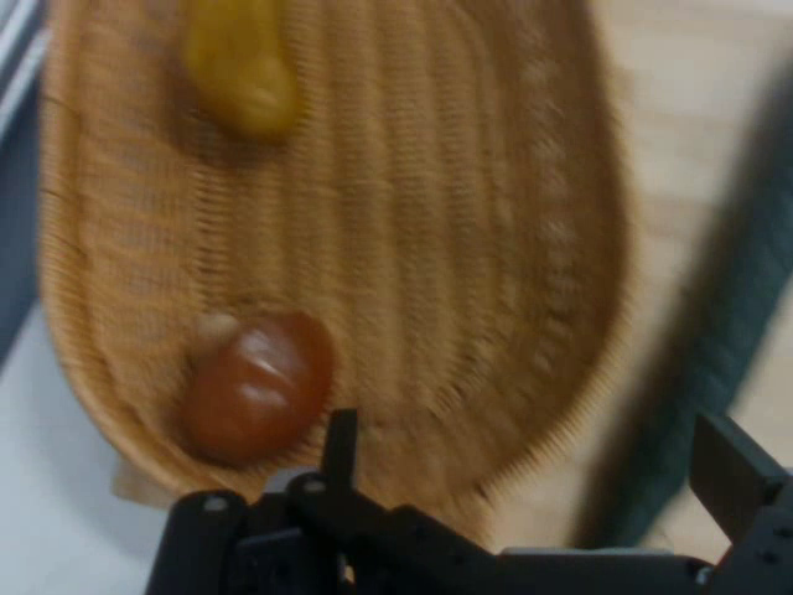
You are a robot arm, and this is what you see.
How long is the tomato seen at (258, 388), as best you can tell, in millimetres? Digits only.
83
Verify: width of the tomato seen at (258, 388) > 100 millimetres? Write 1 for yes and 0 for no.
0
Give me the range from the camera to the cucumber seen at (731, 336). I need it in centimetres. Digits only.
36.6
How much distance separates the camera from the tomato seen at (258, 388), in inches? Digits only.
13.4
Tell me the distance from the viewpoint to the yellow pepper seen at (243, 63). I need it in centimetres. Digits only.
37.1
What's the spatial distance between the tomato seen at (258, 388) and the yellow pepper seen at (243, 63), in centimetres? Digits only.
16.0
